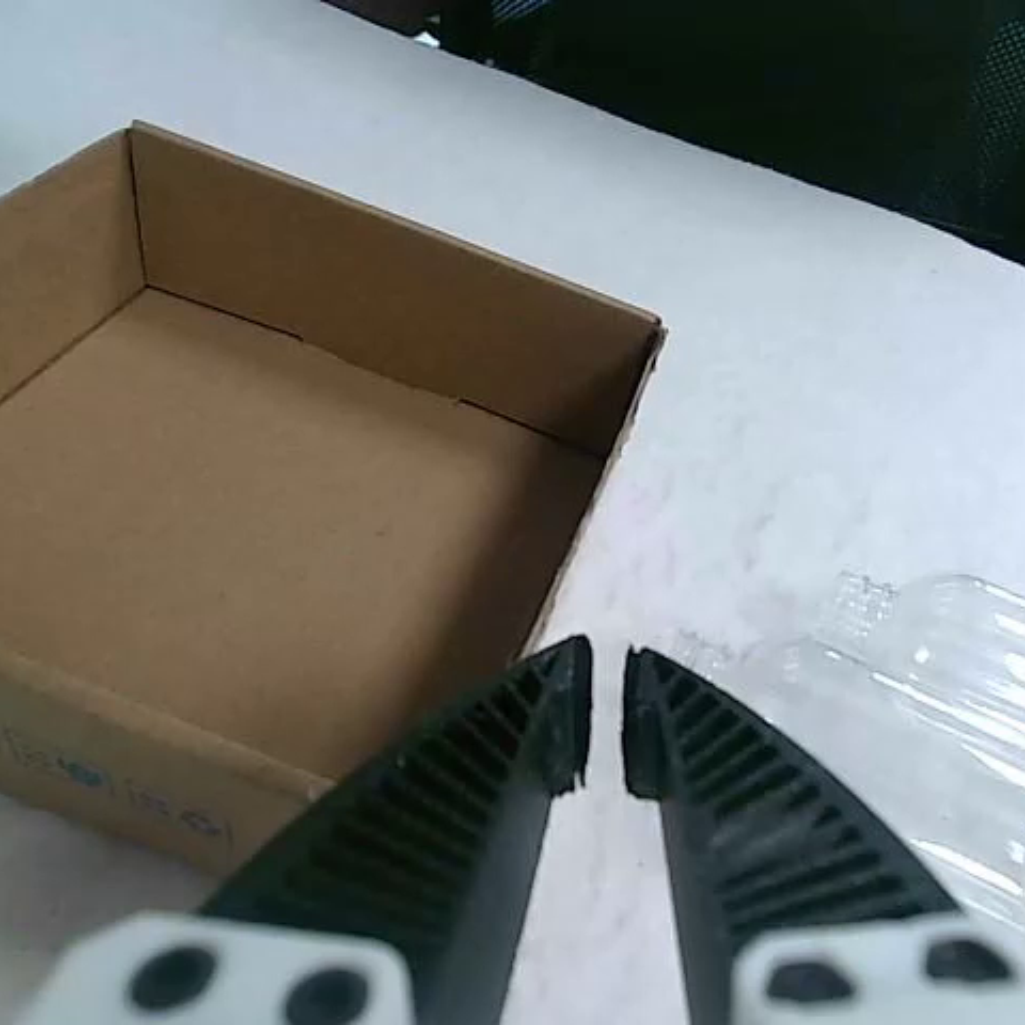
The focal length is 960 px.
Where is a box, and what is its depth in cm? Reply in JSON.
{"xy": [393, 235], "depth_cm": 27.2}
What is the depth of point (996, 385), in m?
0.39
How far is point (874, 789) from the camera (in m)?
0.25
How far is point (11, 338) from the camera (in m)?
0.26
